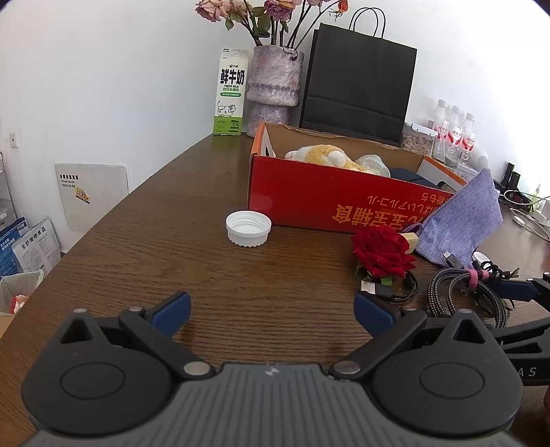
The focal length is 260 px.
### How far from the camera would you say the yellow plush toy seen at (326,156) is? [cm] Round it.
29 cm

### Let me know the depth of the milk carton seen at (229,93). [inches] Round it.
23 in

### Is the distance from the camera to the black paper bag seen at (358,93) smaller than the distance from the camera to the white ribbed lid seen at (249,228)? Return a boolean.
false

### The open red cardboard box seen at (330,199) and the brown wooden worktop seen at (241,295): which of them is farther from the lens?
the open red cardboard box

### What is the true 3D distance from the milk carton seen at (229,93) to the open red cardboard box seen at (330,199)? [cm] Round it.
48 cm

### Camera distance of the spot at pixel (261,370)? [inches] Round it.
2 in

